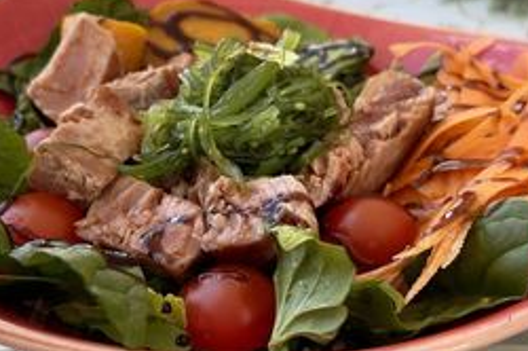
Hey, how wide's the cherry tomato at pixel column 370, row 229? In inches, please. ~1.1 inches.
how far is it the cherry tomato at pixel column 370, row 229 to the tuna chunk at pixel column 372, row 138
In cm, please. ~4.6 centimetres.
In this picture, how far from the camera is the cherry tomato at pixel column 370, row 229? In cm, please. ~37.8 centimetres.
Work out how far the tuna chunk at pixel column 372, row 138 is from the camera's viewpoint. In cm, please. ~41.5 centimetres.
